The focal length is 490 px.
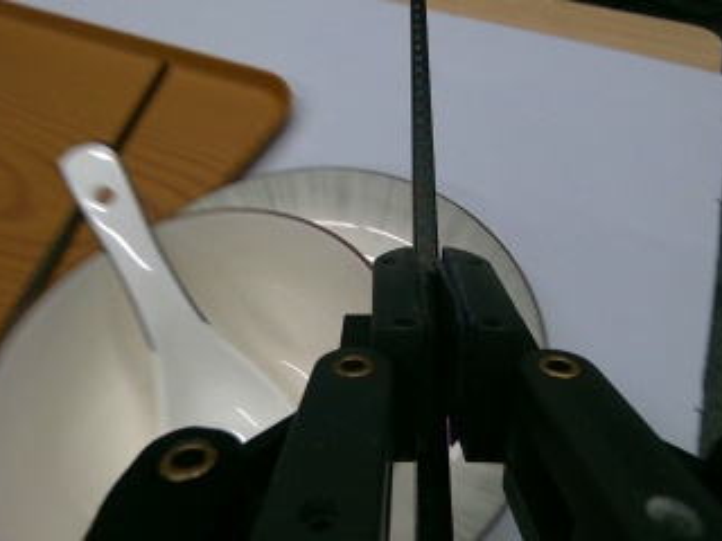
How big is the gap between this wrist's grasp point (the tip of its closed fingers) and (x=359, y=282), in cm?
4.9

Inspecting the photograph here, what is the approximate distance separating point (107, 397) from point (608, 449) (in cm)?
16.1

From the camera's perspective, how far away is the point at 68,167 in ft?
0.52

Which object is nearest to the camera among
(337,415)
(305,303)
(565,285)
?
(337,415)

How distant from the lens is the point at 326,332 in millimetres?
182

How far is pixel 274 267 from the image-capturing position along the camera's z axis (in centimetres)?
17.6

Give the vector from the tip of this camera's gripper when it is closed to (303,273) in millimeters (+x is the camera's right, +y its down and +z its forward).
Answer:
(-34, -5, 62)

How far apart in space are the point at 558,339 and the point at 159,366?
6.26 inches

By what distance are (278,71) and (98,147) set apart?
0.20m

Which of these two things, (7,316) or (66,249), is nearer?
(7,316)

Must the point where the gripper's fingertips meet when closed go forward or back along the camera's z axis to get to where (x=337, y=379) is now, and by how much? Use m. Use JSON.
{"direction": "back", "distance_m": 0.043}

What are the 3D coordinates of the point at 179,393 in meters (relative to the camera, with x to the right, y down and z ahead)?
(-0.058, 0.039, 0.159)

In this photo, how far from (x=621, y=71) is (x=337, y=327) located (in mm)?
271

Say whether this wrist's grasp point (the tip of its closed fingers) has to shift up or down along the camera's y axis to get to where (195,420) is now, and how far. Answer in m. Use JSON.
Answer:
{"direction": "down", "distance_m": 0.042}

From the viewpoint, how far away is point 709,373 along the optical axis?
798 mm

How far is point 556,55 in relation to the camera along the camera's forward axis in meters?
0.33

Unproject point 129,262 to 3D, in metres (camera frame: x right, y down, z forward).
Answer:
(-0.071, -0.002, 0.155)

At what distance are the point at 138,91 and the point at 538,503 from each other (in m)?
0.34

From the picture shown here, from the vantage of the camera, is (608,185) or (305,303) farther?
(608,185)

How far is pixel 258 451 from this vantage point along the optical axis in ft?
0.21

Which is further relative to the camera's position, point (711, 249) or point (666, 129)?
point (666, 129)

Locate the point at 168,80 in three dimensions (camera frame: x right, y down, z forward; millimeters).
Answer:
(-127, -126, 328)

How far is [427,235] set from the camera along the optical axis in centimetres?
10.6

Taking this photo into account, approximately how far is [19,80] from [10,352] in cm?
28.2

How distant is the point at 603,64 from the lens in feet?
1.04

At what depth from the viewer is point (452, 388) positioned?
0.08m

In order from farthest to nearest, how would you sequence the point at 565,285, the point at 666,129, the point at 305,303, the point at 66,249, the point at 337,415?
1. the point at 666,129
2. the point at 66,249
3. the point at 565,285
4. the point at 305,303
5. the point at 337,415
